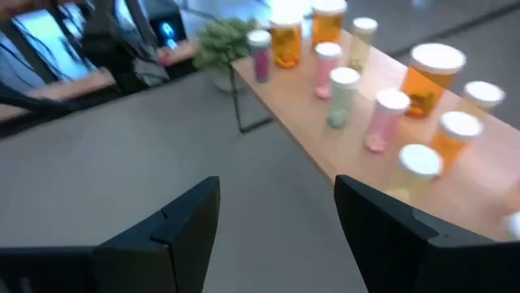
Query: Would cropping away the right half of the photo leave the white-capped pink-pill bottle at 392,100 in it?
A) yes
B) no
Result: B)
Query: Rotate the picture 90 degrees anticlockwise: which edge, bottom or top, is the white cap at 437,59 now closer to?
A) top
B) bottom
Result: A)
Query: Which side should I shove the pale yellow-green bottle at 366,24 from, left or right, so it slides out of the frame across the more distant side edge?
A) left
B) right
Result: B)
